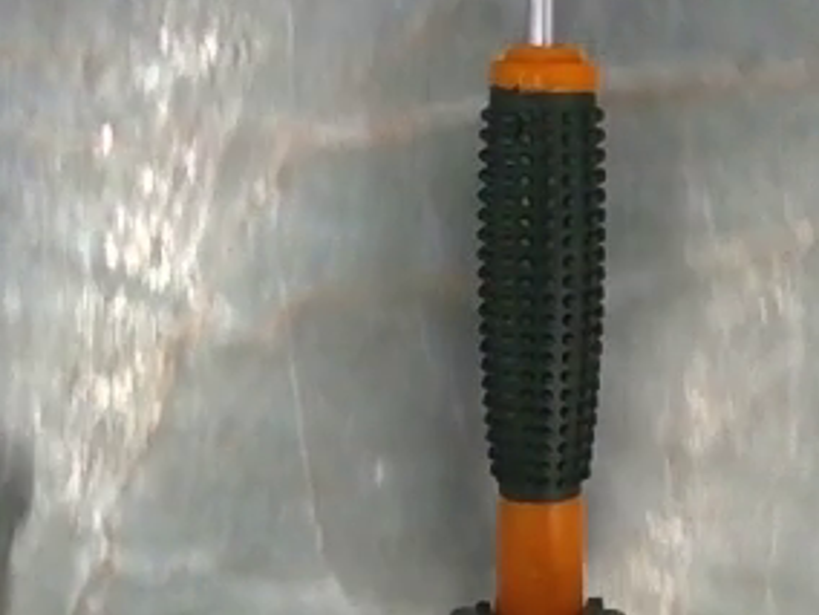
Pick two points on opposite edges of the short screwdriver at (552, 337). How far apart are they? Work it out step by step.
Real size ≈ 1.2 cm
Edges: (480, 337), (601, 337)
Size in pixels = 601 − 480 = 121 px
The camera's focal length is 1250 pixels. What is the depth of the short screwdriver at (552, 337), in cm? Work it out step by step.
Distance from the camera = focal length × real size ÷ size in pixels = 1250 × 1.2 ÷ 121 = 12.4 cm
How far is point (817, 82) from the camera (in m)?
0.14
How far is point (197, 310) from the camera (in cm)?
14.6
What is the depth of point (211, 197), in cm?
14.1
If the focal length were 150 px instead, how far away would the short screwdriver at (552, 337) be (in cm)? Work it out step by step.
Distance from the camera = focal length × real size ÷ size in pixels = 150 × 1.2 ÷ 121 = 1.5 cm
